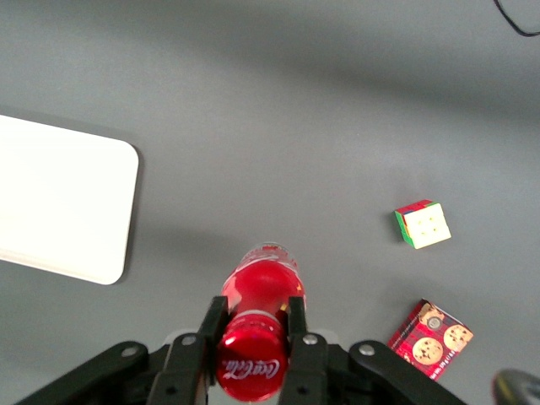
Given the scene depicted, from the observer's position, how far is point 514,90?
50.6cm

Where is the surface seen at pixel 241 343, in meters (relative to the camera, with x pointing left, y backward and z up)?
(0.012, -0.118, -0.051)

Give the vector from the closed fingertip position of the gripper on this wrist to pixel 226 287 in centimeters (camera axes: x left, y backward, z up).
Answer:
(1.6, -1.9, 0.8)

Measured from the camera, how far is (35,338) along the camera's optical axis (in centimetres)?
63.9

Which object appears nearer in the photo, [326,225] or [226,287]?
[226,287]

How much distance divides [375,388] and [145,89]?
1.915ft

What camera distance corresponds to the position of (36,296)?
62.7 cm

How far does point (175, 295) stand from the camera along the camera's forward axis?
0.602m

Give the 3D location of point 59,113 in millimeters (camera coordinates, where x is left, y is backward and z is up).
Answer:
(383, -575, 160)

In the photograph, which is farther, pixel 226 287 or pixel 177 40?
pixel 177 40

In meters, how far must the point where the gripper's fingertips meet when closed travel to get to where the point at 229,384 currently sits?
0.039

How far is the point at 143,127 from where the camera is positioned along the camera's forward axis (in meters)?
0.566

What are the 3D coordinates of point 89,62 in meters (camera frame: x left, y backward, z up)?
(0.321, -0.559, 0.245)

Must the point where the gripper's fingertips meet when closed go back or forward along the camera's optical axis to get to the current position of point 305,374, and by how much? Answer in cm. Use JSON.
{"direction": "back", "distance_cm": 7.0}

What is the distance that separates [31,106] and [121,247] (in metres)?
0.300

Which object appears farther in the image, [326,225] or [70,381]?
[326,225]

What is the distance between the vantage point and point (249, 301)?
0.480 feet

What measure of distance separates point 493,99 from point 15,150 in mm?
828

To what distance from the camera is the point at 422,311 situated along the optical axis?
0.538m

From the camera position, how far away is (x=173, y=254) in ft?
1.941

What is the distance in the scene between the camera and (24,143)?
0.587m

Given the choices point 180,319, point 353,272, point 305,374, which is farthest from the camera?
point 180,319

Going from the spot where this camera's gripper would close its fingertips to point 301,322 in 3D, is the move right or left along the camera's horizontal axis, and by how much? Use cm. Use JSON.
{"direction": "right", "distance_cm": 2.0}

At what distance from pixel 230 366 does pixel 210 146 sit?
0.478 meters

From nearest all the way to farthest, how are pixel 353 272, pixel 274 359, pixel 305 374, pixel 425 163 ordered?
pixel 305 374
pixel 274 359
pixel 425 163
pixel 353 272

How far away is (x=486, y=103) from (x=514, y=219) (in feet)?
0.645

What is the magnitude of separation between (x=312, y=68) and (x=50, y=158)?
49.4 centimetres
